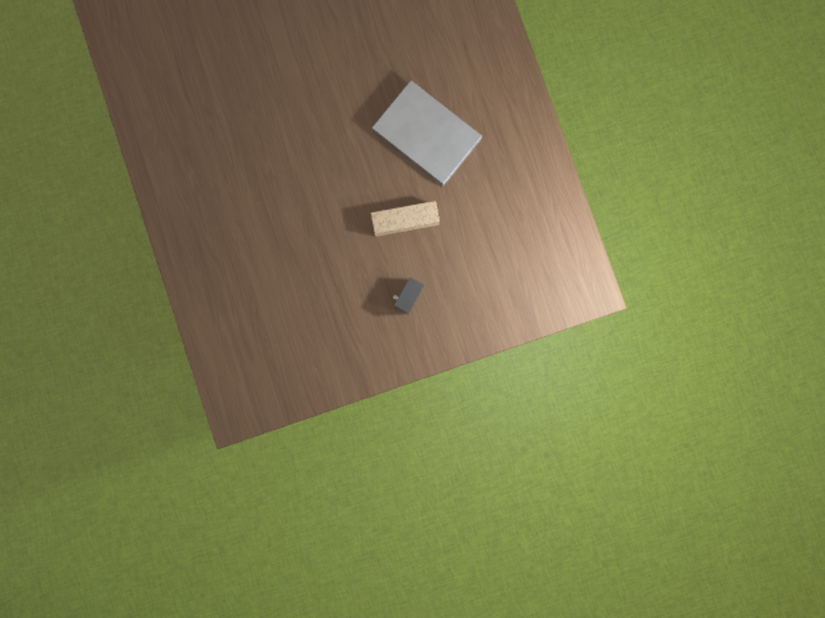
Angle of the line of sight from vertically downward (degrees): 3
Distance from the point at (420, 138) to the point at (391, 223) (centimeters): 17.5
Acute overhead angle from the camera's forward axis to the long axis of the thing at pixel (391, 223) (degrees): 78
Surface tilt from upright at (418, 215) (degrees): 90
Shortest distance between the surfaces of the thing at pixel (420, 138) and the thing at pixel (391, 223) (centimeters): 3.7
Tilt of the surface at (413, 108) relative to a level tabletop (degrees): 0
